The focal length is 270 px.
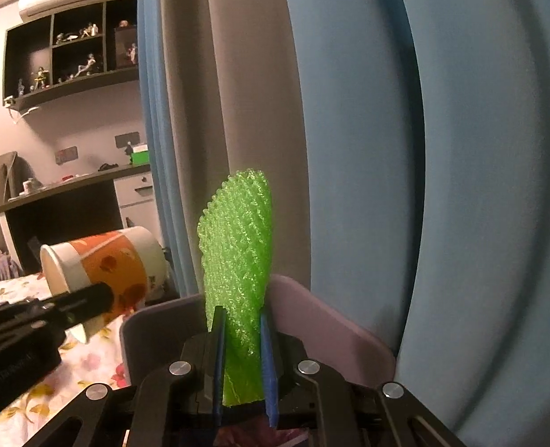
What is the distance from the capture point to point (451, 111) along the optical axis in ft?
0.396

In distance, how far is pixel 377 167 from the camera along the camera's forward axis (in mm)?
203

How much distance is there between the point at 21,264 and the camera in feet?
3.254

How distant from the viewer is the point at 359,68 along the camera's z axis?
7.25 inches

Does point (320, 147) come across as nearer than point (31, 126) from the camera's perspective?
Yes

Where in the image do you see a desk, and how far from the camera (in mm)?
(65, 206), 1242 mm

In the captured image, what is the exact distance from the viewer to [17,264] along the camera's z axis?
38.52 inches

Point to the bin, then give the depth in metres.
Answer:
[333, 327], 0.285 metres

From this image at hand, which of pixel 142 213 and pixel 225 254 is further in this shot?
pixel 142 213

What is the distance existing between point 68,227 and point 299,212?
155.6 centimetres

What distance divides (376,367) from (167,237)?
3.633 ft

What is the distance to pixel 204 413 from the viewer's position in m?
0.058

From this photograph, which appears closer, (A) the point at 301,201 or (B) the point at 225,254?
(B) the point at 225,254

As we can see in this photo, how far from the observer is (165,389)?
61mm

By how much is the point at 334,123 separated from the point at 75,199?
1529mm

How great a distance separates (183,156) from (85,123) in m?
1.645

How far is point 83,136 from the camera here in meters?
1.471

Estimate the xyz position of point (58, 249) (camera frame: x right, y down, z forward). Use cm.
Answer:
(-12.8, 1.3, 12.6)

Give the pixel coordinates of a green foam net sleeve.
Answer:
[239,270]

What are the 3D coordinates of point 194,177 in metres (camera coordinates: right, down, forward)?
(-0.124, -0.073, 0.414)
